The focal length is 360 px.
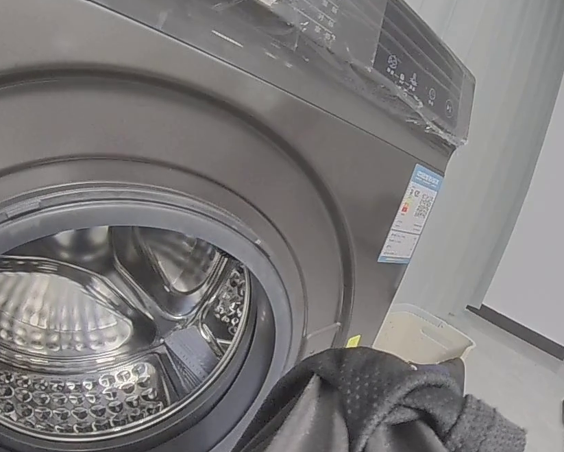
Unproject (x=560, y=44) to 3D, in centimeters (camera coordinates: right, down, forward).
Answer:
(184.0, -119.2, 171.3)

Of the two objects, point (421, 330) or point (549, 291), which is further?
point (549, 291)

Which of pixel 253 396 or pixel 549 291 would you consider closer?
pixel 253 396

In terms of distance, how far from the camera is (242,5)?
18.4cm

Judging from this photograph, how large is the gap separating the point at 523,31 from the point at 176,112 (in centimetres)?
192.9

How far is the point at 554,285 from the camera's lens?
1.928 metres

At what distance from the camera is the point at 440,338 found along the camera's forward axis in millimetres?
968

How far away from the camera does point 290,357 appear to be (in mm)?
354

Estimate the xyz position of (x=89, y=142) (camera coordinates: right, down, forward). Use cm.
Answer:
(-11.0, -4.4, 19.0)

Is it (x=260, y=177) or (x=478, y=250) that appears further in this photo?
(x=478, y=250)

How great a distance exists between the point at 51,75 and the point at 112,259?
402 mm

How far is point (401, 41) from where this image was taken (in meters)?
0.263

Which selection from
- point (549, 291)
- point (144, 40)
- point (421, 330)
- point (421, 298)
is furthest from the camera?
point (549, 291)

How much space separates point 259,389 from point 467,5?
1.381 meters

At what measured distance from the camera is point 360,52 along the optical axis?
237mm

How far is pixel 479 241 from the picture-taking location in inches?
72.82

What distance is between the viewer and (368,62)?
24.5cm

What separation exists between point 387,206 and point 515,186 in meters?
2.085

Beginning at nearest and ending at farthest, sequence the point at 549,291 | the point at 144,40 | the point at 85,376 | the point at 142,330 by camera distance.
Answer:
the point at 144,40, the point at 85,376, the point at 142,330, the point at 549,291

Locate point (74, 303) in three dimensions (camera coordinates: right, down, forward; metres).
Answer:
(-0.318, 0.122, 0.517)

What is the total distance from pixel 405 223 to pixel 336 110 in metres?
0.169

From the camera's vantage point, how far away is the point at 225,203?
25.5cm

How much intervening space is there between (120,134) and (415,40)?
25.1 centimetres
